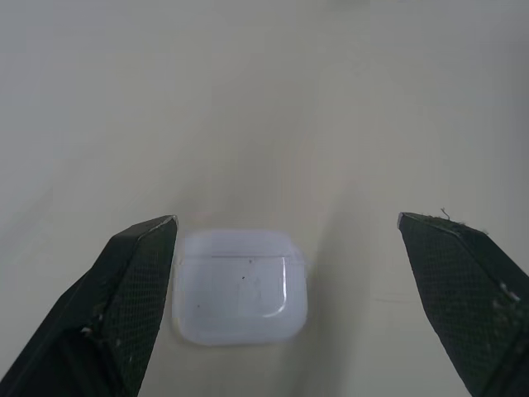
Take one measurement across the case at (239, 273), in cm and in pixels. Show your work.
True size ≈ 4.8 cm
Edges: (239, 230), (239, 343)
Size in the image = 343 − 230 = 113 px
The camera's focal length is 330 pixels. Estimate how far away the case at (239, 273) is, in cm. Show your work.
Depth = focal length × true size / size in the image = 330 × 4.8 / 113 = 14.0 cm
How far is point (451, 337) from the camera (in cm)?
7.5
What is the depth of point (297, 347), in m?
0.134
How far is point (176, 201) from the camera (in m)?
0.154
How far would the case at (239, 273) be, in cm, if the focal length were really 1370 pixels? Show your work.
Depth = focal length × true size / size in the image = 1370 × 4.8 / 113 = 58.2 cm
